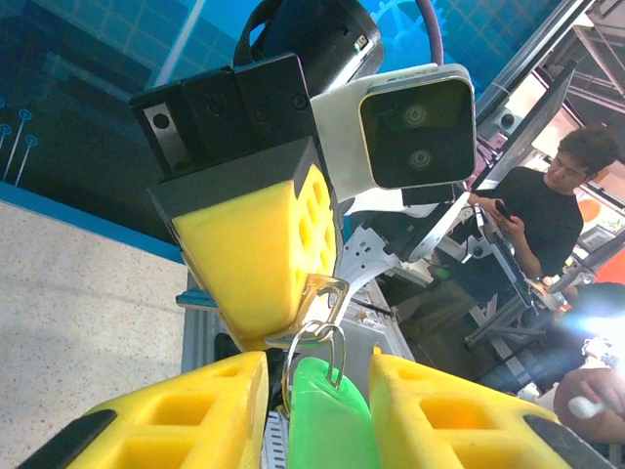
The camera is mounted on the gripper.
- Estimate the straight-line distance from the gripper tips to the green tag.
- 0.013 m
